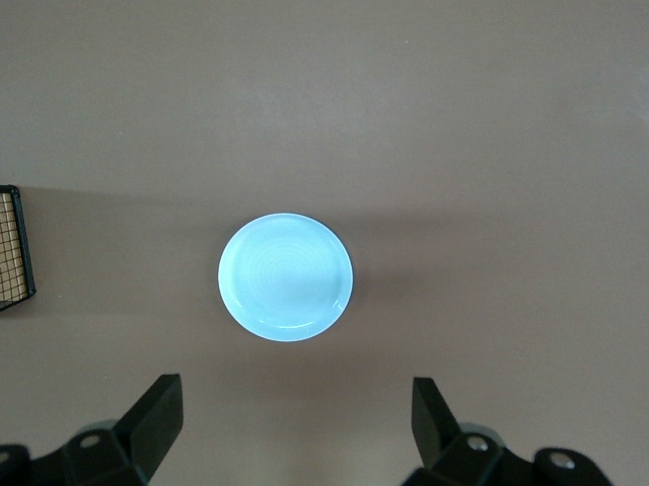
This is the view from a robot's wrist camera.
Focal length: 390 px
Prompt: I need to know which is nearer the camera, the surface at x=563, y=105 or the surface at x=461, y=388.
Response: The surface at x=563, y=105

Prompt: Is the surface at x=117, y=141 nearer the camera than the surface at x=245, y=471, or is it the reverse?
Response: The surface at x=117, y=141

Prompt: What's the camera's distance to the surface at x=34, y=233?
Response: About 54.4 cm

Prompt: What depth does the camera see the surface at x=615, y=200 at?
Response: About 54.2 cm

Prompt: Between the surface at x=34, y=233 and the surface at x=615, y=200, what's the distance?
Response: About 81.2 cm

